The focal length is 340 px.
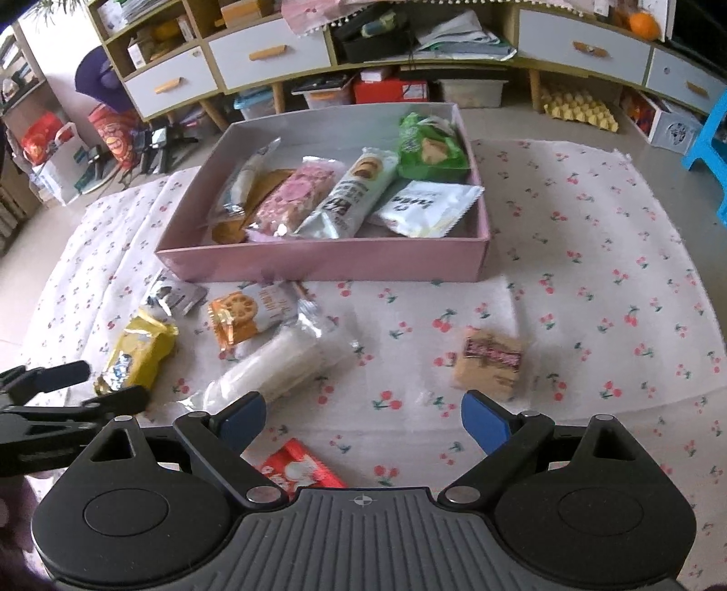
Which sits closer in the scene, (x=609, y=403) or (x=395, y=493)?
(x=395, y=493)

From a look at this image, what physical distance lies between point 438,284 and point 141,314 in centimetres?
23.5

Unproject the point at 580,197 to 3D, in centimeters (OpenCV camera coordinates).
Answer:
(19.9, -10.9, 25.5)

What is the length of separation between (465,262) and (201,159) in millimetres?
1136

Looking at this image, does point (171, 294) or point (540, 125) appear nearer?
point (171, 294)

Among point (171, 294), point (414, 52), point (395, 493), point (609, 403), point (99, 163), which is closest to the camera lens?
point (395, 493)

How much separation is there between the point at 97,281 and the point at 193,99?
0.938m

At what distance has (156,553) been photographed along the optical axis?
0.035m

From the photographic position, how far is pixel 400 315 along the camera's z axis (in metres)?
0.224

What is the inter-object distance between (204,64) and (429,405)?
1.144 metres

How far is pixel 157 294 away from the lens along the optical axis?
0.247 meters

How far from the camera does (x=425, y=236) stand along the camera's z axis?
213 millimetres

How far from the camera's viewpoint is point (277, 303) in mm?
229

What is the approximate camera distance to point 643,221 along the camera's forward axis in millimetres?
224

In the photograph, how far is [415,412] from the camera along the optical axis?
190mm

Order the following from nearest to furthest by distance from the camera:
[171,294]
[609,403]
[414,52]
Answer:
1. [609,403]
2. [171,294]
3. [414,52]

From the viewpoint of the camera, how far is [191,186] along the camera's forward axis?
0.265 meters

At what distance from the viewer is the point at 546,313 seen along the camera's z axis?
207mm

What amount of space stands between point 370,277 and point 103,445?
197mm

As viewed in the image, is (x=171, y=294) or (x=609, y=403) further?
(x=171, y=294)

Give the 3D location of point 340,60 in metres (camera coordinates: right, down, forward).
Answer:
(-0.073, -0.745, 0.790)

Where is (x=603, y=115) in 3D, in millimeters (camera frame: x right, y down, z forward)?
(808, -675, 788)

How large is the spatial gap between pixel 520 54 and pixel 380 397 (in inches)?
39.98
